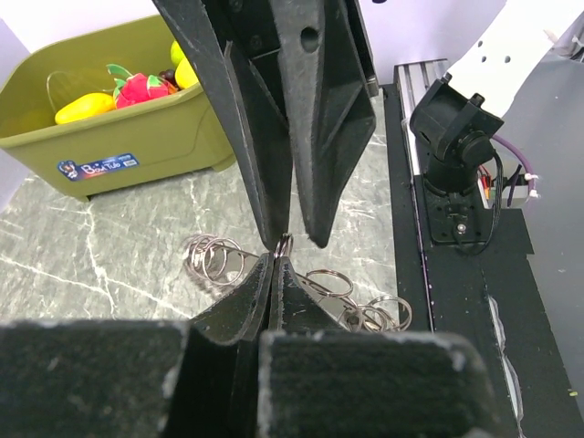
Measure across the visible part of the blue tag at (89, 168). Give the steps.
True size: about 11.8 cm
Endpoints: (61, 172), (138, 162)
Size in the image = sqrt((138 - 61)^2 + (172 - 162)^2) = 78 px
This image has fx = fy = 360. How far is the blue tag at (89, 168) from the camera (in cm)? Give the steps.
Distance from the camera = focal length * true size / size in the image = 360 * 11.8 / 78 = 54.5 cm
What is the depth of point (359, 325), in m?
0.407
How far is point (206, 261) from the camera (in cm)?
50.8
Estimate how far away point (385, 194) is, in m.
0.511
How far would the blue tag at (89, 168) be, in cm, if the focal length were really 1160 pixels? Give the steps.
Distance from the camera = focal length * true size / size in the image = 1160 * 11.8 / 78 = 175.5 cm
